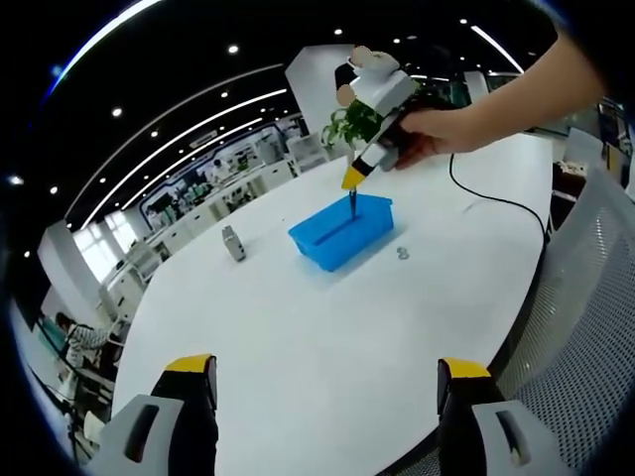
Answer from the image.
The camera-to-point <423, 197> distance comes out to 16.8 inches.
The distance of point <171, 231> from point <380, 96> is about 111.1 inches.
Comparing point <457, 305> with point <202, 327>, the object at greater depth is point <202, 327>.
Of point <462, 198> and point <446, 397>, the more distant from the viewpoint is point <462, 198>.
